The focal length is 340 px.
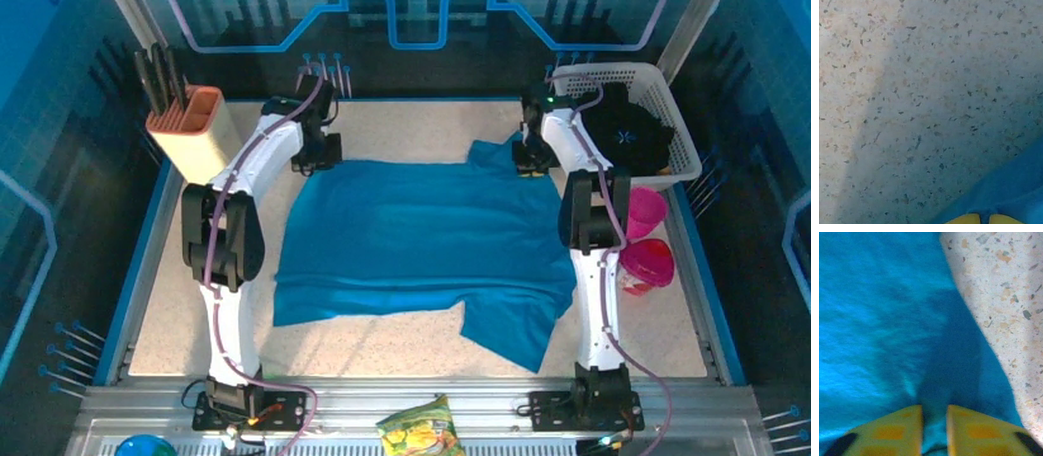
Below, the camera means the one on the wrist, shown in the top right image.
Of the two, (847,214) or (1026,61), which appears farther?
(847,214)

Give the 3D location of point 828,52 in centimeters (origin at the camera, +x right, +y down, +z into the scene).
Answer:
(-5.6, -3.3, 19.8)

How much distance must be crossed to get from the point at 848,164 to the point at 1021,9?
131mm

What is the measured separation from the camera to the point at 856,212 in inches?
8.13

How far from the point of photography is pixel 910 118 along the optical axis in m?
0.197

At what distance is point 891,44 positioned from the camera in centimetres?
19.4

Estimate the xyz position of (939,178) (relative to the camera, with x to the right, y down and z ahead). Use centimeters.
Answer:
(0.5, 3.8, 19.9)

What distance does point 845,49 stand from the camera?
7.74 inches

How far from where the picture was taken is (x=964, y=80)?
19.1 centimetres

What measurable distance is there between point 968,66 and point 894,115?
1.98 inches

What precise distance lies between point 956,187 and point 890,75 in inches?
2.92

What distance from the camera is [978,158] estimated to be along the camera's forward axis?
0.195 meters

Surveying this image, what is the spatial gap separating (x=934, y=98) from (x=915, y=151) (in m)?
0.032

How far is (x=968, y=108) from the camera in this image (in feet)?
0.632

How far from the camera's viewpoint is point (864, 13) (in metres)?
0.193

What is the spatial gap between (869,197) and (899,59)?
8.1 centimetres

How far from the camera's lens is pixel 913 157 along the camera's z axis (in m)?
0.199

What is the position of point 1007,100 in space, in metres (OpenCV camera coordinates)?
(0.043, -0.006, 0.190)
